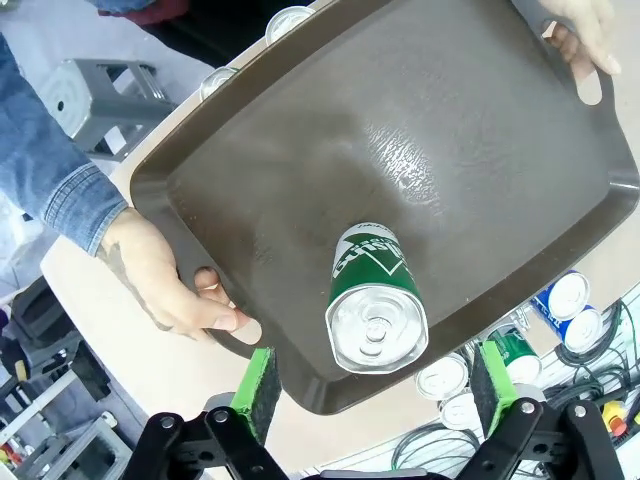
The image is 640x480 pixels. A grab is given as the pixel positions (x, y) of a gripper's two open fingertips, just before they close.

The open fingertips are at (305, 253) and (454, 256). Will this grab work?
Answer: No

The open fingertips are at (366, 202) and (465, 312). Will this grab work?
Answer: No

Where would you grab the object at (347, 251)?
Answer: [[313, 309], [439, 297]]

